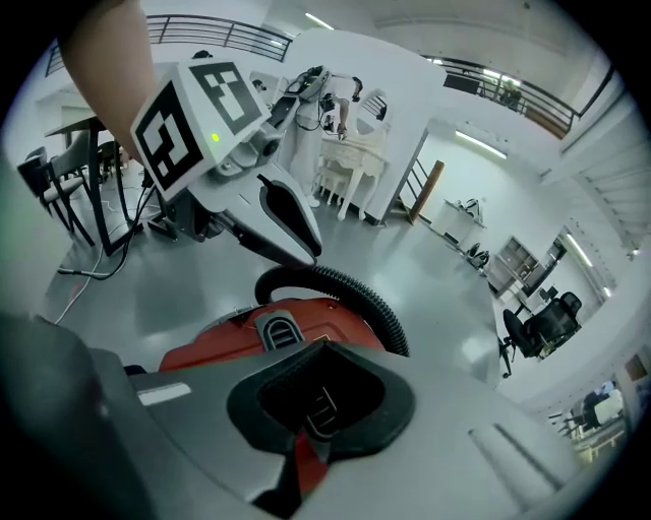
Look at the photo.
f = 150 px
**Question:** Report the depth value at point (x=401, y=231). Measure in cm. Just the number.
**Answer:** 213.2

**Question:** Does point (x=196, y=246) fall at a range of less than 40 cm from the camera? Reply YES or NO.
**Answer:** NO

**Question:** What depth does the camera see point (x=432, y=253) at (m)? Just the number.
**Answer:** 1.917

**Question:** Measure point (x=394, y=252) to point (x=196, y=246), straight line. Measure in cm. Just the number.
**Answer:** 162.1

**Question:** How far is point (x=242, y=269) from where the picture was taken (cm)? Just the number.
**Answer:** 75.1

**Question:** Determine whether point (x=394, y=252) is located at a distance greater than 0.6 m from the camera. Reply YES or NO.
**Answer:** YES

